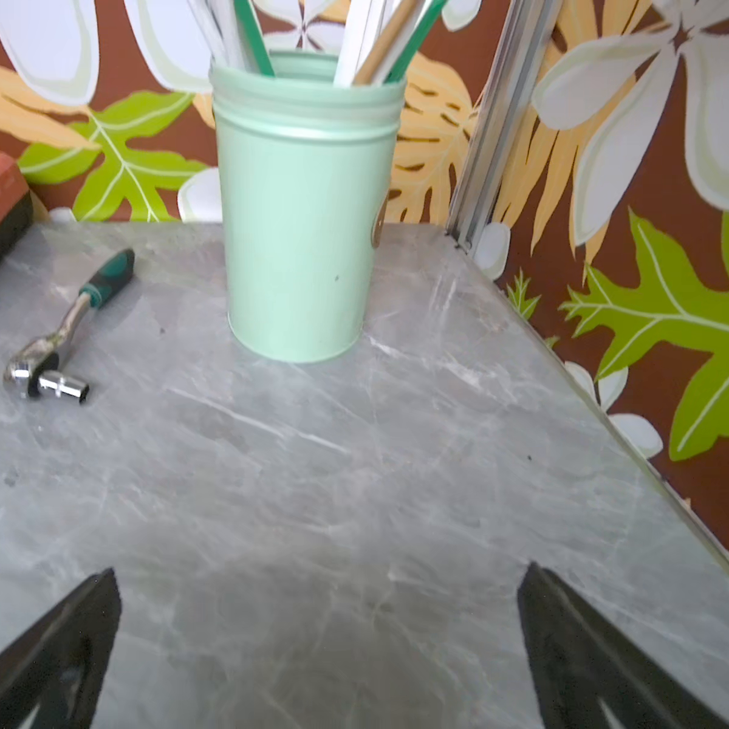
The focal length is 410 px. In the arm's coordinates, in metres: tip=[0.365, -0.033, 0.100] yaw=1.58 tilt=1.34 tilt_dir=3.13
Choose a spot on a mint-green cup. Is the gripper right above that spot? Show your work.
Mint-green cup: at (306, 135)
Where the gripper would land: (292, 708)
Error right in the image ≈ -0.007 m (as if seen from straight overhead; perspective puts the point's pixel right of the landing spot)
Error up in the image ≈ 0.171 m
Image right, in the arm's axes = (cos(yaw), sin(yaw)) = (cos(1.58), sin(1.58)) = (-0.009, 1.000)
Image up, in the arm's axes = (-sin(yaw), cos(yaw)) = (-1.000, -0.009)
Move = error right · image right + error up · image up = -0.007 · (-0.009, 1.000) + 0.171 · (-1.000, -0.009) = (-0.171, -0.009) m
New position = tip + move = (0.365, -0.033) + (-0.171, -0.009) = (0.194, -0.042) m
Distance to move = √((-0.171)² + (-0.009)²) = 0.171 m
Lined up (within 0.02 m)? 0.171 ≥ 0.02, so no
